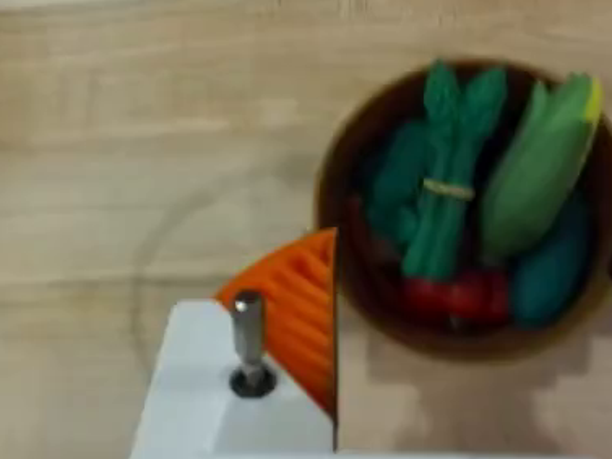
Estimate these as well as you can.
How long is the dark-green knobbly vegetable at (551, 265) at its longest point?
approximately 6.0 cm
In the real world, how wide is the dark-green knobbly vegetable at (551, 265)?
approximately 2.9 cm
